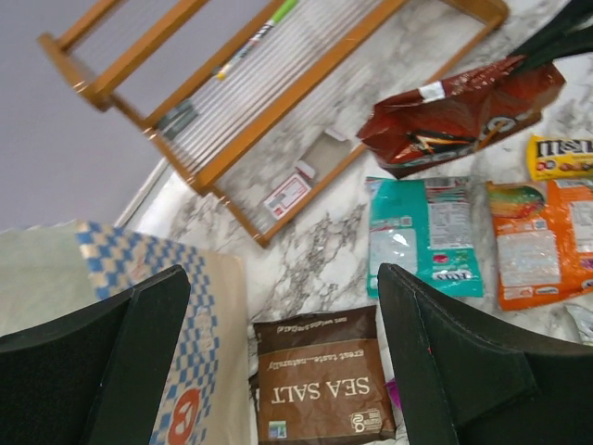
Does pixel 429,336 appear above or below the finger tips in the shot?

below

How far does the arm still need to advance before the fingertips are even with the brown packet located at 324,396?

3.7 cm

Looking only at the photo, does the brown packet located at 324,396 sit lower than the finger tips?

yes

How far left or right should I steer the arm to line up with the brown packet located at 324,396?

right: 3.6 cm

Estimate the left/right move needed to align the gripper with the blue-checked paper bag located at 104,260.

left: 13.7 cm

